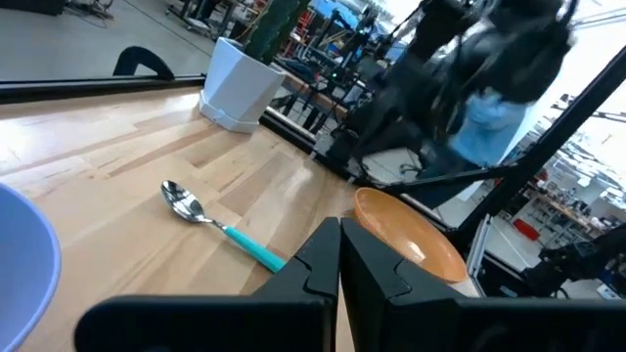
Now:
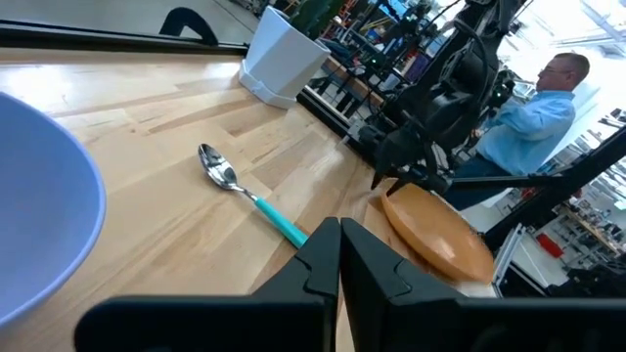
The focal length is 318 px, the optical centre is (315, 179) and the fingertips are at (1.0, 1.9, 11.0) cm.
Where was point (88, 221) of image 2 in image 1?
[43, 277]
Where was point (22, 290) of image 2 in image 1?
out of view
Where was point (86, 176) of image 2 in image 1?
[36, 233]
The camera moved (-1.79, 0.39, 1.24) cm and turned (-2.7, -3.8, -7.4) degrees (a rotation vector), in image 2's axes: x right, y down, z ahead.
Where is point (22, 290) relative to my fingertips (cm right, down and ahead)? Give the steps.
Match in image 1: out of view, so can't triangulate
Estimated depth ≈ 16.8 cm
Right of the camera ≈ -15.7 cm
Down from the camera ≈ 6.0 cm
Offset = (right, down, depth) − fingertips = (-15.7, 6.0, 16.8) − (1.0, 1.9, 11.0) = (-16.7, 4.1, 5.8) cm
Between the fingers? no
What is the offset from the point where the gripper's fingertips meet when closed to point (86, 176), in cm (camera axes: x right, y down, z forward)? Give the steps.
Match in image 1: (36, 233)
Lens distortion: small, but the point shifts too little to triangulate reliably
Estimated depth ≈ 16.2 cm
Right of the camera = (x − centre x) × depth / focal length = (86 − 315) × 16.2 / 318 = -11.7 cm
Down from the camera = (y − centre y) × depth / focal length = (176 − 179) × 16.2 / 318 = -0.2 cm
Offset = (right, down, depth) − fingertips = (-11.7, -0.2, 16.2) − (1.0, 1.9, 11.0) = (-12.7, -2.1, 5.2) cm
Between the fingers? no
